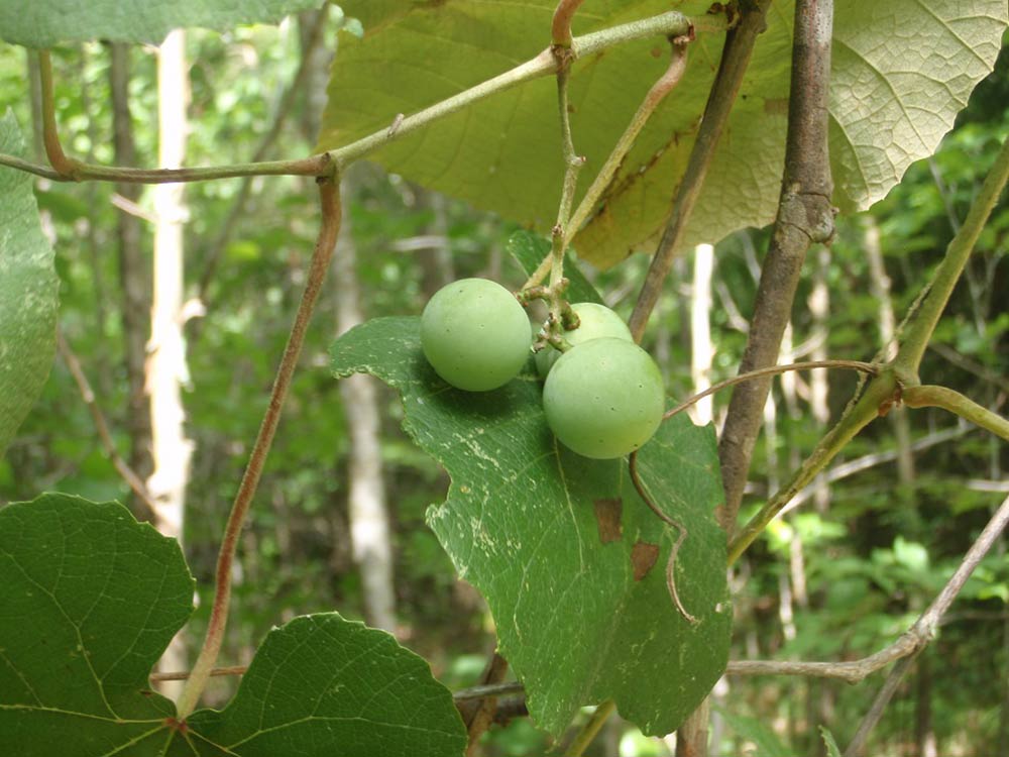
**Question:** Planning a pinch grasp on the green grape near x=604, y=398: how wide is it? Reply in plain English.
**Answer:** It's about 0.7 inches across.

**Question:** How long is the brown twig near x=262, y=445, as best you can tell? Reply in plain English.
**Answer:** I'd put the brown twig near x=262, y=445 at 3.0 inches.

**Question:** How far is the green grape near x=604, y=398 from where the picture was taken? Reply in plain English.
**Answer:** Roughly 7.7 inches.

